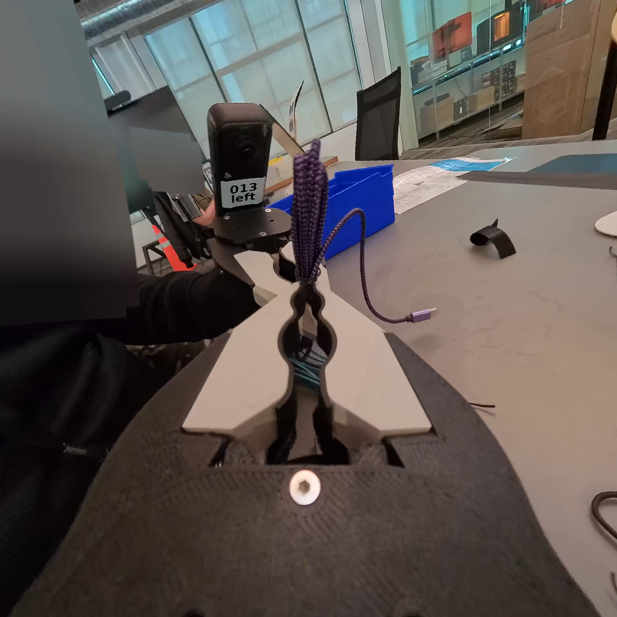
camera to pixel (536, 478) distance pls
approx. 145mm
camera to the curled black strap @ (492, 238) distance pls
approx. 309mm
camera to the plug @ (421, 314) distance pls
approx. 245mm
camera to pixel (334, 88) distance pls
approx. 4407mm
